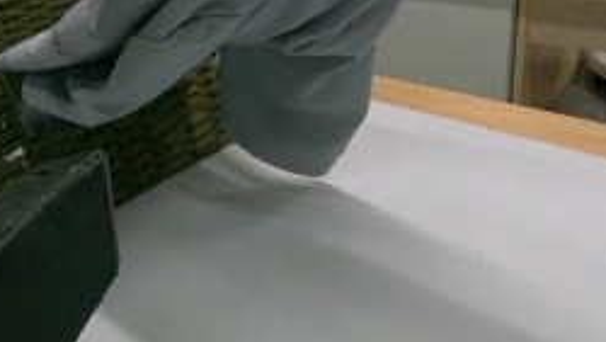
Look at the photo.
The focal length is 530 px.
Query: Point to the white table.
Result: x=439, y=304
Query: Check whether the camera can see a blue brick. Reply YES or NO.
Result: NO
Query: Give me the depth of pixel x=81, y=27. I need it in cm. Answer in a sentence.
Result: From the look of it, pixel x=81, y=27 is 24.2 cm from the camera.
